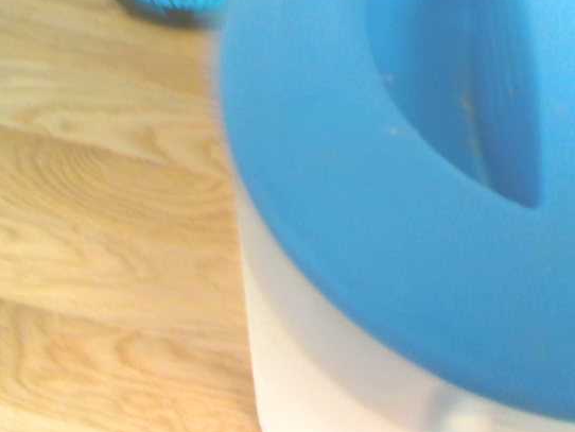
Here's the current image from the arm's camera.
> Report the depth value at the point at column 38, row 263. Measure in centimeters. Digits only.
34.8
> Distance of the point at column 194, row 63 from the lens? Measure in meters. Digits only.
0.416
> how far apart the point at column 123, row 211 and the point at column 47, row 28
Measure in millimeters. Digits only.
145
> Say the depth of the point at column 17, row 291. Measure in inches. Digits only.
13.4
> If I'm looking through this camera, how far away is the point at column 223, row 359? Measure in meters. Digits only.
0.329
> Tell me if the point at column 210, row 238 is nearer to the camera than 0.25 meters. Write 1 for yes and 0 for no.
0
